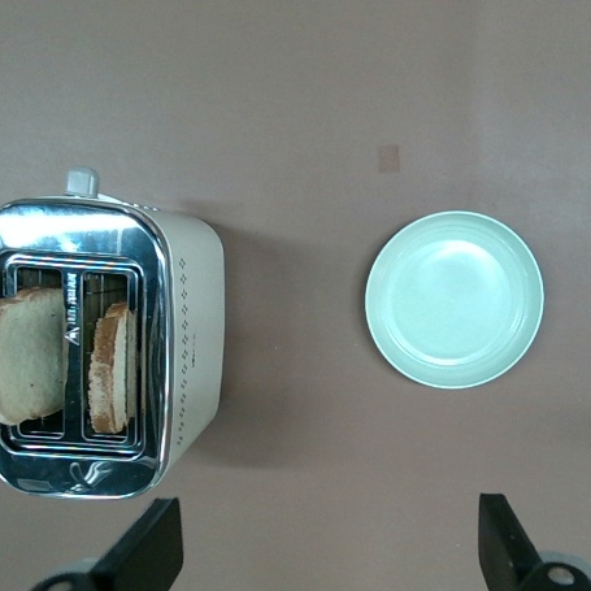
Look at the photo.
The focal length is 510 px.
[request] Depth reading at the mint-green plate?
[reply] ~0.573m
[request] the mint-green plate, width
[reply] ~0.199m
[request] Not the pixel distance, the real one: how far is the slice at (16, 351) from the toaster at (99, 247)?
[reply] ~0.100m
